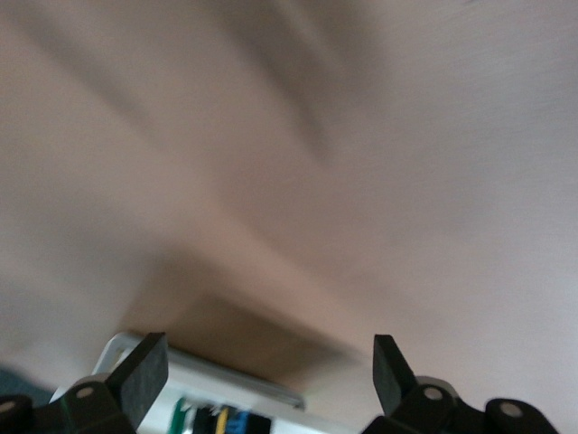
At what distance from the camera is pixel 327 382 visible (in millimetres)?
451

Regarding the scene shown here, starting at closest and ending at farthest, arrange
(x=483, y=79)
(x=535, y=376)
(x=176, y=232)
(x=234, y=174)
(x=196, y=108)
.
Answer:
(x=483, y=79), (x=196, y=108), (x=234, y=174), (x=176, y=232), (x=535, y=376)

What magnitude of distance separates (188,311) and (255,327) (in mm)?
72

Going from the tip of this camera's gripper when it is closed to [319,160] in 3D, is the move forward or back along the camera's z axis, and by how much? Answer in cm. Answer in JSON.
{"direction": "forward", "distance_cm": 3.5}

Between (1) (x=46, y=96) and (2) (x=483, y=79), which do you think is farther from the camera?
(1) (x=46, y=96)

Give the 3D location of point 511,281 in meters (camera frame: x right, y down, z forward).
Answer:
(0.157, 0.043, 0.249)

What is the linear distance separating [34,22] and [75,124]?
0.183 feet

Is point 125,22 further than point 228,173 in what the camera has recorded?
No

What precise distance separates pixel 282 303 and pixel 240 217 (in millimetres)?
114

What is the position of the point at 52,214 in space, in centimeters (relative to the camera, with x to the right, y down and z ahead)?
(-19.1, -0.5, 27.8)

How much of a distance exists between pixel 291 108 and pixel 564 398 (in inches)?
16.86

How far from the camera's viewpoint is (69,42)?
17.1 centimetres

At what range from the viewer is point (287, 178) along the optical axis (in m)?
0.212

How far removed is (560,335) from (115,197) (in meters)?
0.369

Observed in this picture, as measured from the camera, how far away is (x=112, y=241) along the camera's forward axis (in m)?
0.293

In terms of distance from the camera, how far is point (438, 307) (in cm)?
28.8

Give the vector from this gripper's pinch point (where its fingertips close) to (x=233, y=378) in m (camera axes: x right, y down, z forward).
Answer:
(-0.068, 0.148, 0.300)

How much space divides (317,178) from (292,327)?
0.198 m

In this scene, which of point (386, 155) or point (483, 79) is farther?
point (386, 155)

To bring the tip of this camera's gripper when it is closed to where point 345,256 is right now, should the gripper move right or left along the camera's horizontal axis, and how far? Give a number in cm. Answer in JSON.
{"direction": "right", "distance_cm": 5.0}

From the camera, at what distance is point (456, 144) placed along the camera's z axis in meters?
0.178

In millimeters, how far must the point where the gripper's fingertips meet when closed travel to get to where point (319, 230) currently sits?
99

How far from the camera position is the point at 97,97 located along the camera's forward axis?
0.628 feet

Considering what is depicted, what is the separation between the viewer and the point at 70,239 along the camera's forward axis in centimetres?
29.9

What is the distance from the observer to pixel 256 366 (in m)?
0.453

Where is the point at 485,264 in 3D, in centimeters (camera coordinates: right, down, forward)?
(13.3, 3.0, 24.0)

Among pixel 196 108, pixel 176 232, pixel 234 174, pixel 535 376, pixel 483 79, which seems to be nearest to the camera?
pixel 483 79
